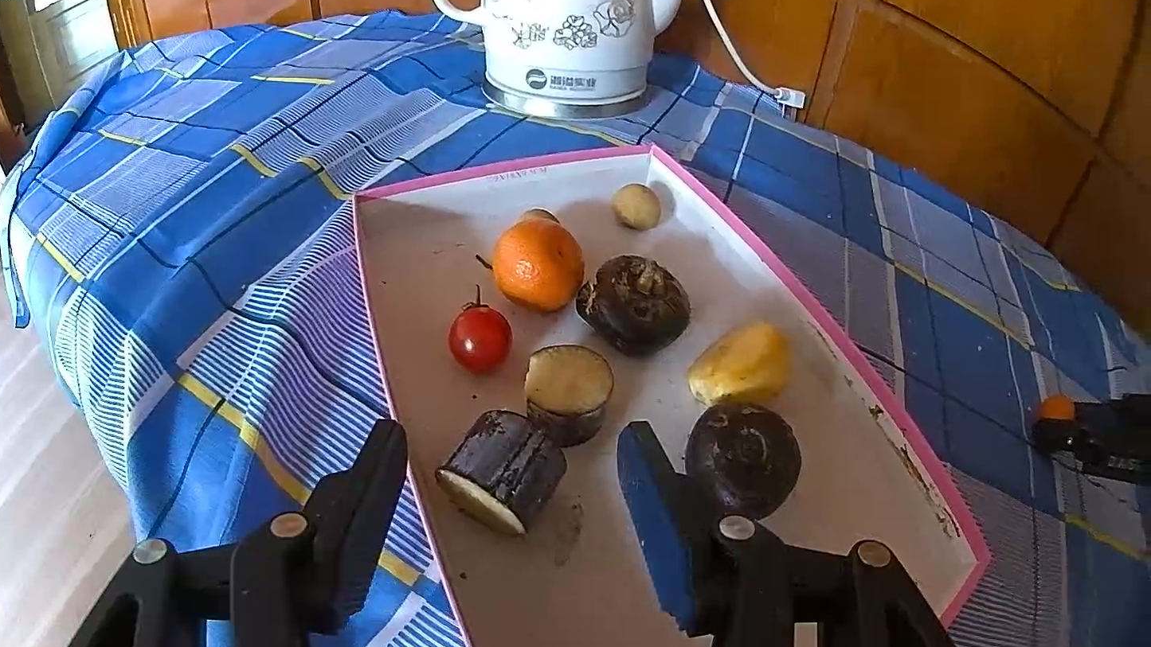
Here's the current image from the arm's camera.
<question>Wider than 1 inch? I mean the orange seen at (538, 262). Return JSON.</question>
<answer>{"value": true}</answer>
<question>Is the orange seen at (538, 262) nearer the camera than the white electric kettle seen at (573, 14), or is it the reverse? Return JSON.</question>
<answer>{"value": "orange"}</answer>
